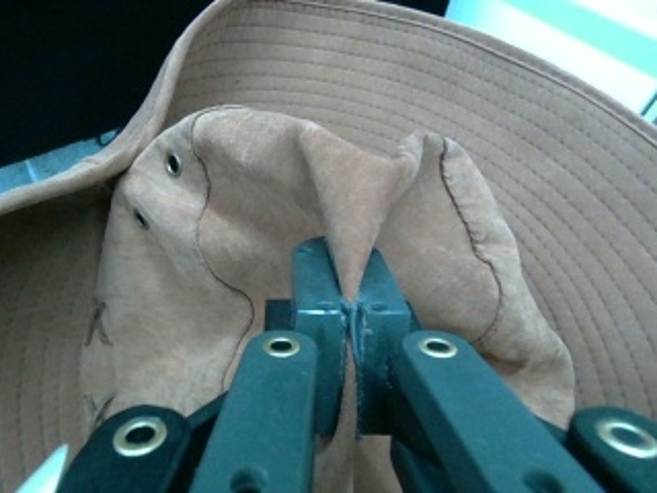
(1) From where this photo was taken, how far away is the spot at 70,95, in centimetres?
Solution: Maybe 121.5 centimetres.
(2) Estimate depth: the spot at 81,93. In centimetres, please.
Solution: 122.6 centimetres or so.
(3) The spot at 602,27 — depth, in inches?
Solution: I'd estimate 48.0 inches.
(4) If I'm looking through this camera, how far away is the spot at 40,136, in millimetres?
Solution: That's 1255 millimetres.
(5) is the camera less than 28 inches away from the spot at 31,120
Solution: No
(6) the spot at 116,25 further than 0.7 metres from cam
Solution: Yes
